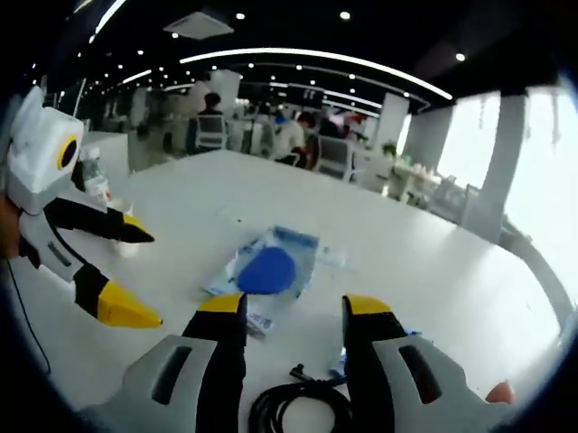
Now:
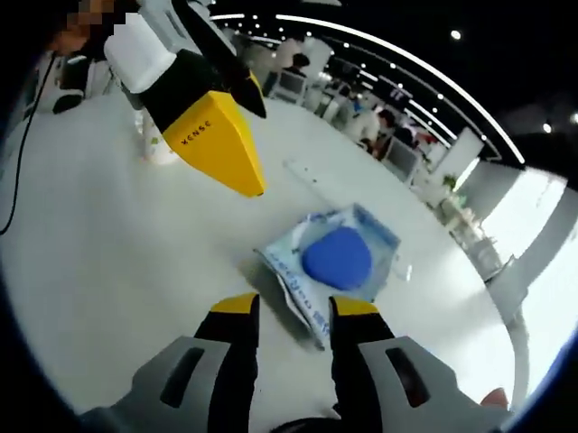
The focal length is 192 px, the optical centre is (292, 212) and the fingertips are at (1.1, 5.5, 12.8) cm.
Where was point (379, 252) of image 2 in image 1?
[301, 255]
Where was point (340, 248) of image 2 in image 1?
[266, 265]
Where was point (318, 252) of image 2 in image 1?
[248, 275]
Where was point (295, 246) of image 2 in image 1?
[230, 277]
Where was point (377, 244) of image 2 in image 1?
[298, 250]
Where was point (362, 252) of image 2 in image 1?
[285, 261]
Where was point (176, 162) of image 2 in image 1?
[135, 249]
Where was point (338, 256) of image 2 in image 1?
[264, 272]
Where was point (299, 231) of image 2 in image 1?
[230, 266]
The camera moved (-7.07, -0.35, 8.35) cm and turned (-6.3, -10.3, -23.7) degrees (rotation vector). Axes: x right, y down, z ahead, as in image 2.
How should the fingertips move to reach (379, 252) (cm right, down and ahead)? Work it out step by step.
Same point in image 1: (301, 255)
Lens distortion: too large to triangulate
Depth by eye ≈ 24.3 cm
Right of the camera ≈ 12.1 cm
Down from the camera ≈ 5.5 cm
Offset = (right, down, depth) - fingertips = (12.1, 5.5, 24.3) - (1.1, 5.5, 12.8) = (11.0, 0.0, 11.5) cm
Would closing now pinch that exact spot? no
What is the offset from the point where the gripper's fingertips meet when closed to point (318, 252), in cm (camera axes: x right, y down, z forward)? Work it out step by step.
Same point in image 1: (248, 275)
Lens distortion: too large to triangulate
Depth by eye ≈ 20.0 cm
Right of the camera = (x - centre x) × depth / focal length = (318 - 292) × 20.0 / 192 = 2.7 cm
Down from the camera = (y - centre y) × depth / focal length = (252 - 212) × 20.0 / 192 = 4.2 cm
Offset = (right, down, depth) - fingertips = (2.7, 4.2, 20.0) - (1.1, 5.5, 12.8) = (1.6, -1.3, 7.2) cm
Would closing now pinch that exact spot? no
